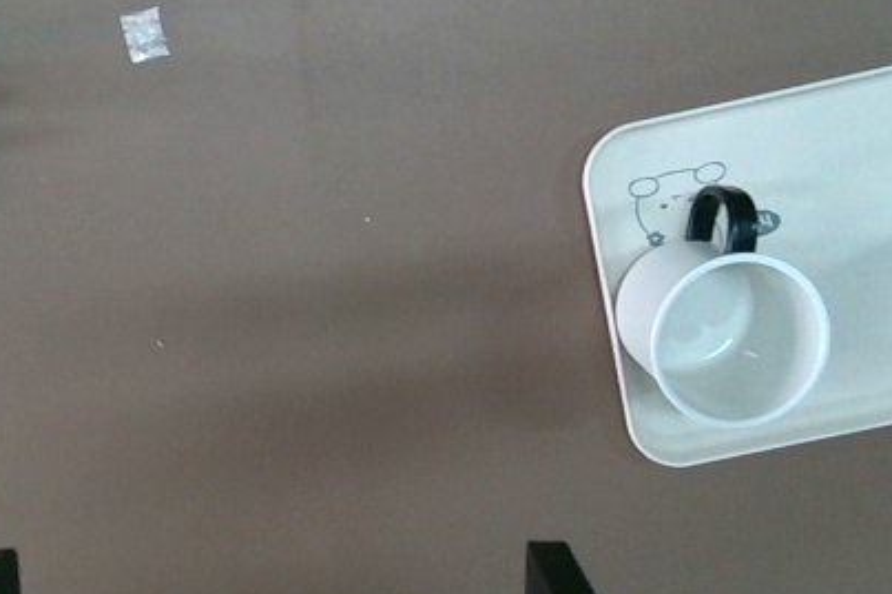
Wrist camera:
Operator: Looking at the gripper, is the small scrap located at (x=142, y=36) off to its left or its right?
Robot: left
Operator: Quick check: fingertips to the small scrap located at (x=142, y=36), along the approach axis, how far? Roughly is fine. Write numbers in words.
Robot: fifteen inches
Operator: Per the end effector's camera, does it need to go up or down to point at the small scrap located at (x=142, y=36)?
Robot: up
